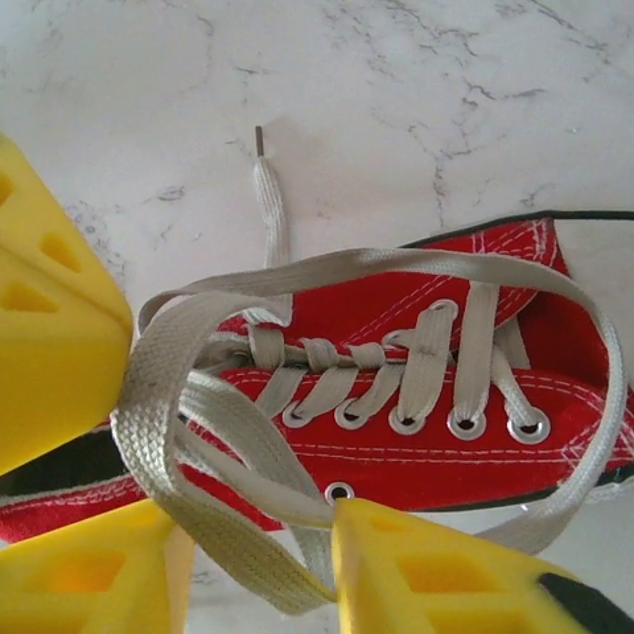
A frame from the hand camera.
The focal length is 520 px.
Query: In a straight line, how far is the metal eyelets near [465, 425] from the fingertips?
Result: 7.4 cm.
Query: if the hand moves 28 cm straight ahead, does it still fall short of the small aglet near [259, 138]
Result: No.
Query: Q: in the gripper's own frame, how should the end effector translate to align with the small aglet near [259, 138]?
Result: Left: 0.3 cm / up: 4.9 cm.
